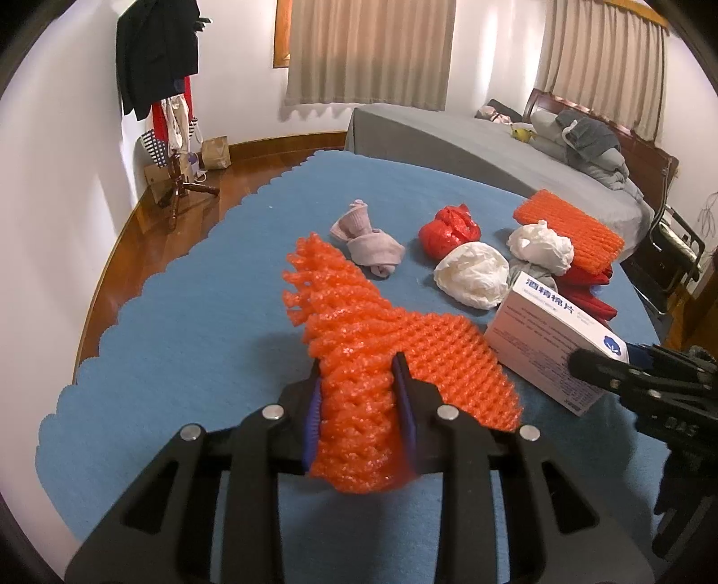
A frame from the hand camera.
What is the Euclidean distance between pixel (364, 56) and the grey cover located at (471, 139)?
Answer:
153.3 centimeters
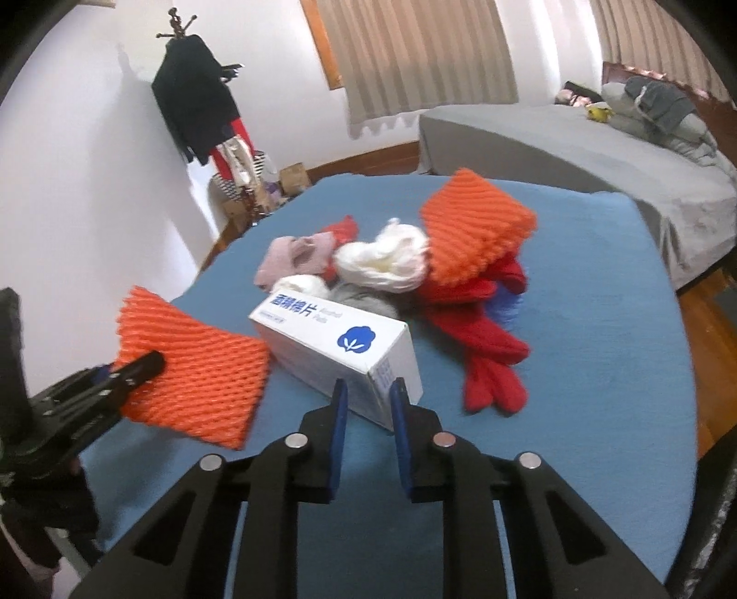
What is the Euclidean distance between the white box located at (341, 346) and pixel (358, 96)?
Answer:
240.2 centimeters
